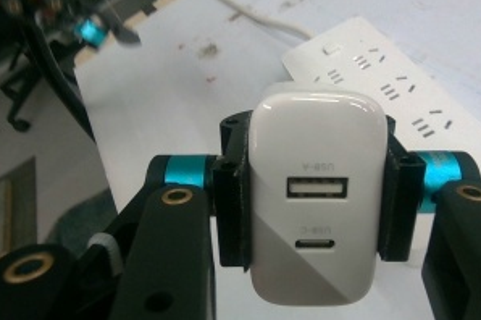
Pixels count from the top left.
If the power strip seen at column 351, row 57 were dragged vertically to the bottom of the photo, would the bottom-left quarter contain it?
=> No
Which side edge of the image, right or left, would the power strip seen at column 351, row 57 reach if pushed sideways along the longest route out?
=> Left
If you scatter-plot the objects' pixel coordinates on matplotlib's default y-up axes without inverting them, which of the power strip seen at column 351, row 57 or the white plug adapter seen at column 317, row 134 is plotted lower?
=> The power strip
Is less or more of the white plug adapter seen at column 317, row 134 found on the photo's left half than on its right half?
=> Less
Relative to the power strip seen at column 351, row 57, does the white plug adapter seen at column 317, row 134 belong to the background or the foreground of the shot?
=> The foreground
